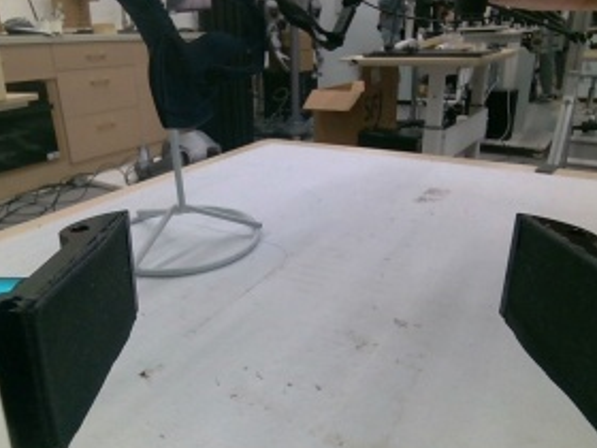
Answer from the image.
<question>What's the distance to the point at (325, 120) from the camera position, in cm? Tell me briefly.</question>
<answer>The point at (325, 120) has a depth from the camera of 232.8 centimeters.</answer>
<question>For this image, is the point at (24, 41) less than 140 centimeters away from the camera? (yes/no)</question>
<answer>no</answer>
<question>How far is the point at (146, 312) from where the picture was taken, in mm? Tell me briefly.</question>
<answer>Along the camera's viewing axis, the point at (146, 312) is 289 millimeters out.</answer>
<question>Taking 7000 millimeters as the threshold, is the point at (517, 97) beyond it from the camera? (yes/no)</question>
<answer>no</answer>
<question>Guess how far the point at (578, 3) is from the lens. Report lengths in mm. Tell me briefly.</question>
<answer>The point at (578, 3) sits 311 millimeters from the camera.</answer>
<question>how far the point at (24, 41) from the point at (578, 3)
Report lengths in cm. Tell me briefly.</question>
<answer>The point at (24, 41) and the point at (578, 3) sit about 273.9 centimeters from each other.</answer>
